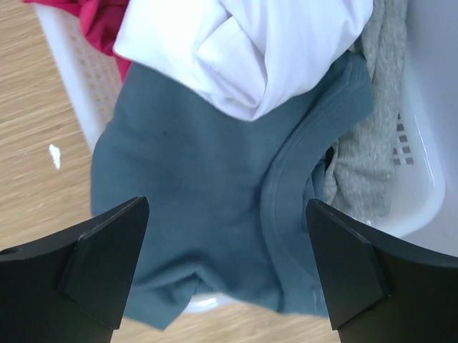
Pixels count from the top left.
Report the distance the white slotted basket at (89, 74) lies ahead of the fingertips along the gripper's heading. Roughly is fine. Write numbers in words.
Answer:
Thirteen centimetres
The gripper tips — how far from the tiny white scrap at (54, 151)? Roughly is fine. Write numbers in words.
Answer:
Twenty-seven centimetres
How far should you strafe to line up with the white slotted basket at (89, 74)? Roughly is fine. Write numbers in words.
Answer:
Left eleven centimetres
